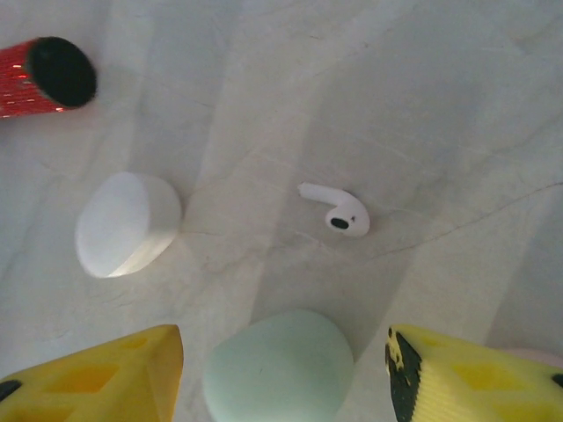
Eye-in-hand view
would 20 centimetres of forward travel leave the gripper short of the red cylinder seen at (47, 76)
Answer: No.
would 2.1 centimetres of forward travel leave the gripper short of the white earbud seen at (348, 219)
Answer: Yes.
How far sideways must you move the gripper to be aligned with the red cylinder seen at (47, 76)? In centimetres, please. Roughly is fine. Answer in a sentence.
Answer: Compared with the fingertips, the red cylinder seen at (47, 76) sits off to the side by 12 centimetres left.
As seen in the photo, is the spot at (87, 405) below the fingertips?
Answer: Yes.
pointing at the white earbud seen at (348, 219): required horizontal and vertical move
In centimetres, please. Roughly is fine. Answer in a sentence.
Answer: In the plane perpendicular to the gripper's axis, the tool must move to align with the white earbud seen at (348, 219) by 2 centimetres right and 2 centimetres up.
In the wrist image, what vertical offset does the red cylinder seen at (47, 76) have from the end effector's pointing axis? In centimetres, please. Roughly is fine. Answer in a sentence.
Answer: In the eye-in-hand camera, the up/down gap between the gripper's aim and the red cylinder seen at (47, 76) is 6 centimetres up.
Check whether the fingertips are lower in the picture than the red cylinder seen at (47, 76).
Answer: Yes.
